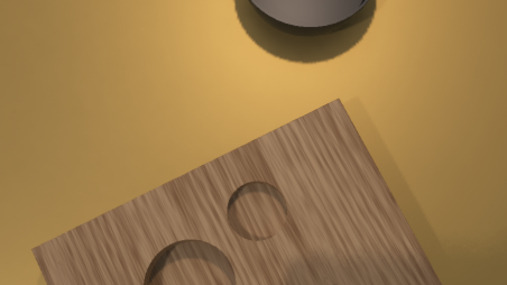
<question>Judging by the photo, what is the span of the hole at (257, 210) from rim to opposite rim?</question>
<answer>2.5 cm.</answer>
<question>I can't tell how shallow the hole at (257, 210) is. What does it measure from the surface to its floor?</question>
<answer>0.6 cm.</answer>
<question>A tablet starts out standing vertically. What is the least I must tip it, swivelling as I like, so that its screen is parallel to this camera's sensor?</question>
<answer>75 degrees.</answer>
